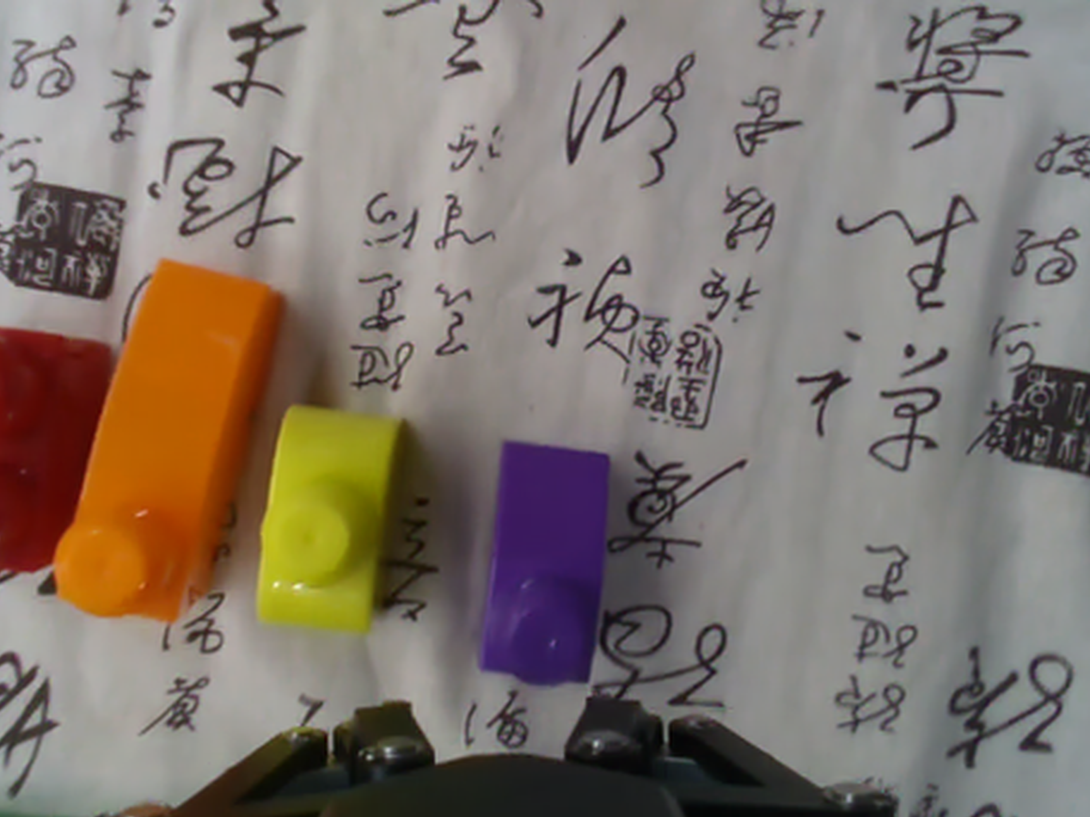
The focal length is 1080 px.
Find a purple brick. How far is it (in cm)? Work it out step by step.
Position in the image: (550, 498)
Edge pixels: (493, 560), (600, 570)
Size in the image = √((600 - 493)² + (570 - 560)²) = 107 px
Real size ≈ 2.9 cm
Distance = focal length × real size / size in the image = 1080 × 2.9 / 107 = 29.3 cm
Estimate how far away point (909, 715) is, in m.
0.328
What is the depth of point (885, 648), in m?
0.327
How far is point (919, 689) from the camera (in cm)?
32.8
